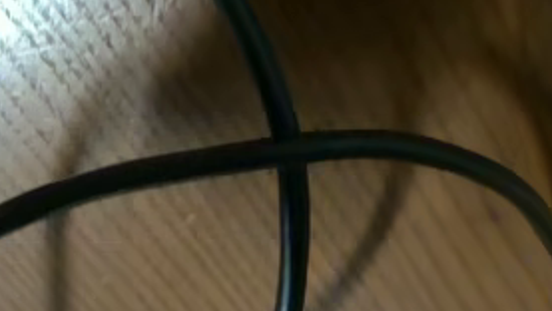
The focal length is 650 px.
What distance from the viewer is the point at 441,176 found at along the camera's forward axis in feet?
0.419

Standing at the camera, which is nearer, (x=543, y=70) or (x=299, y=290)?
(x=543, y=70)

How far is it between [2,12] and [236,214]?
0.061 metres

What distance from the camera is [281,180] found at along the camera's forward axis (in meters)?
0.123

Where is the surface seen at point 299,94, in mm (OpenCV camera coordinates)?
(4, -11, 120)

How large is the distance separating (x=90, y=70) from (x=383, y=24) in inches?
2.17

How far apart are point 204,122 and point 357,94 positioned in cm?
3.0

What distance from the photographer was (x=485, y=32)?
109 millimetres

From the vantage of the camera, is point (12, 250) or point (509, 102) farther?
point (12, 250)

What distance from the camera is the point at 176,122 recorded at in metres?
0.126

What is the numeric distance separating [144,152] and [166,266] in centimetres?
3.2

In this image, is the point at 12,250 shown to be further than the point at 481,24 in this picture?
Yes

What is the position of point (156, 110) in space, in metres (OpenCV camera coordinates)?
(-0.023, -0.009, 0.125)

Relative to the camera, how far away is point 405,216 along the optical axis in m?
0.134

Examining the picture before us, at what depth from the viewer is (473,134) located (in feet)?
0.398

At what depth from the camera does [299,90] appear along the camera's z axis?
11.9cm

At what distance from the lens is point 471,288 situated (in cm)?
14.5

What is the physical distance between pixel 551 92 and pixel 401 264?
0.049m

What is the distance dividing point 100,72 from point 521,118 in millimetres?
78

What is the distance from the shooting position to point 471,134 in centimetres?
12.1

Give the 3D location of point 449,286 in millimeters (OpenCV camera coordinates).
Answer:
(37, 28, 145)
